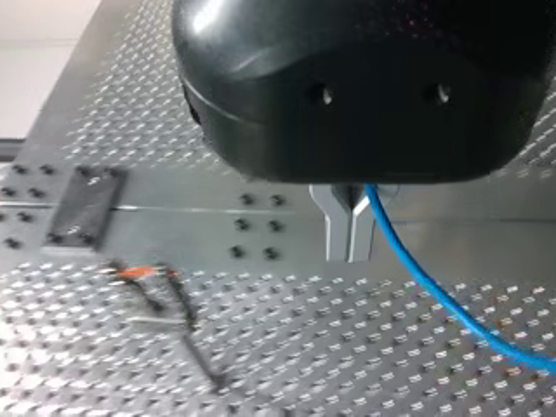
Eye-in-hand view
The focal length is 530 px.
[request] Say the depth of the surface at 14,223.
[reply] The depth is 51.9 cm.
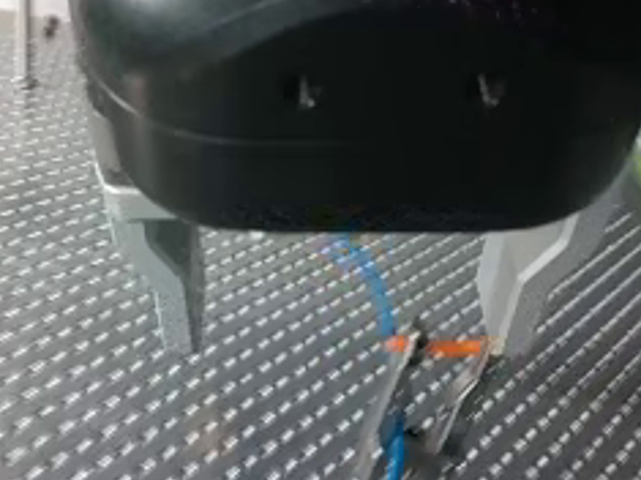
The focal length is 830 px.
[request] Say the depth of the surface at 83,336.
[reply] The depth is 44.3 cm.
